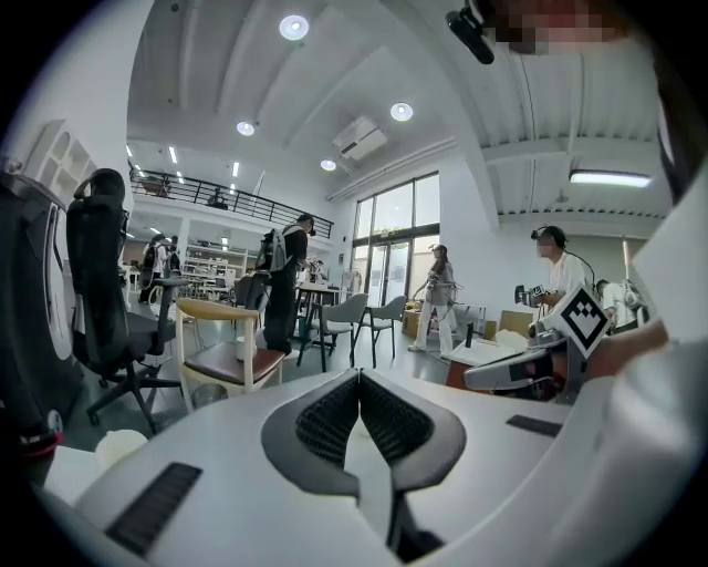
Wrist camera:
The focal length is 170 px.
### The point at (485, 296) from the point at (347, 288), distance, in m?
3.991 meters

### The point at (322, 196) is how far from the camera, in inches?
265.8 inches

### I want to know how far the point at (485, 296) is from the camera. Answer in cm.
294.4 centimeters

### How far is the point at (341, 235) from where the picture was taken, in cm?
665.8 centimeters

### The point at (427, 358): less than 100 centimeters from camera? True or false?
false

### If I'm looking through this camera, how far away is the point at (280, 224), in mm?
5732 millimeters

